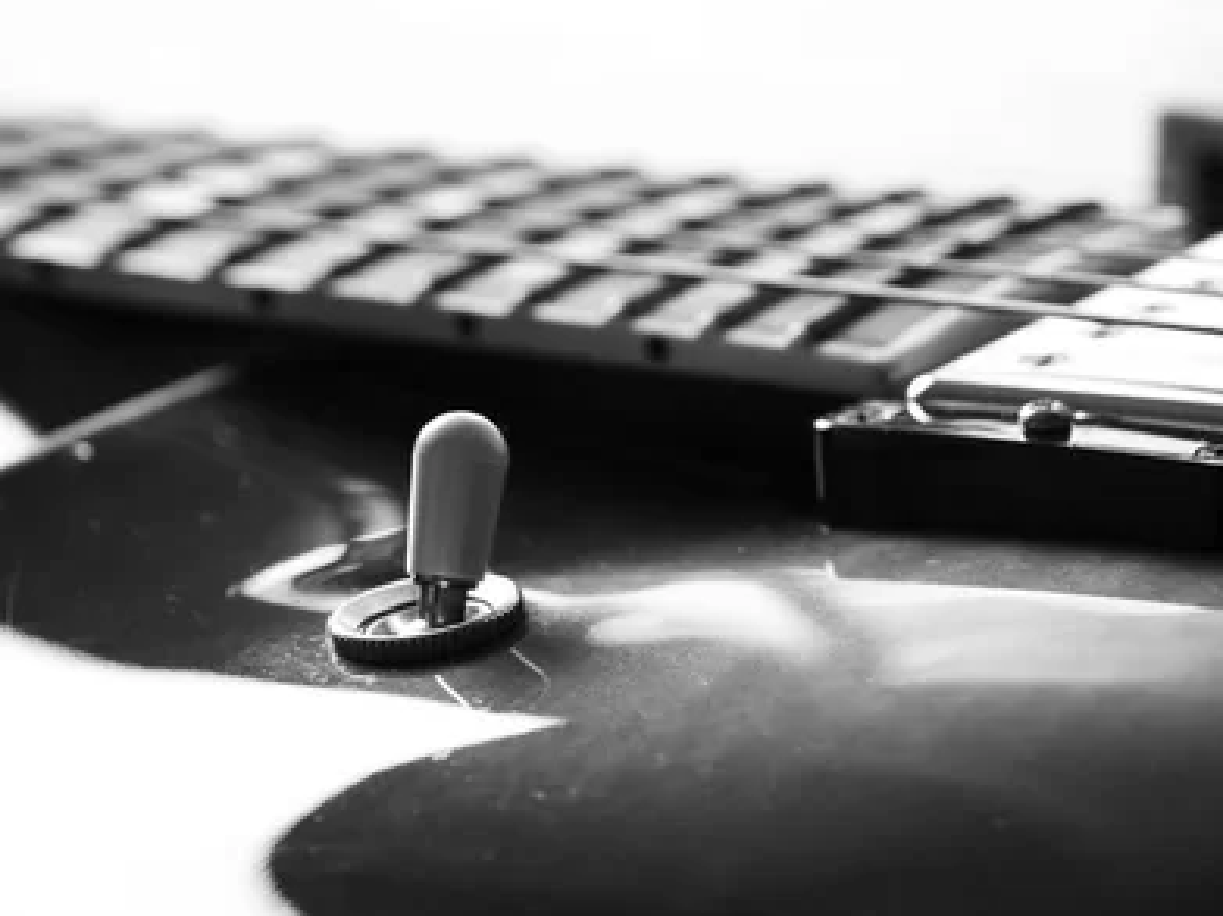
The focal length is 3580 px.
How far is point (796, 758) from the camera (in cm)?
36.5
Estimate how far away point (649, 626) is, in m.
0.399
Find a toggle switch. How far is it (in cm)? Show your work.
Pixel: (442, 558)
Edge pixels: (408, 664), (486, 420)
Apparent size = √((486 − 408)² + (664 − 420)²) = 256 px
Real size ≈ 2.8 cm
Distance = focal length × real size / apparent size = 3580 × 2.8 / 256 = 39.2 cm
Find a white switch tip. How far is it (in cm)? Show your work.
Pixel: (455, 498)
Edge pixels: (445, 579), (464, 411)
Apparent size = √((464 − 445)² + (579 − 411)²) = 169 px
Real size ≈ 1.9 cm
Distance = focal length × real size / apparent size = 3580 × 1.9 / 169 = 40.2 cm
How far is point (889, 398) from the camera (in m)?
0.444
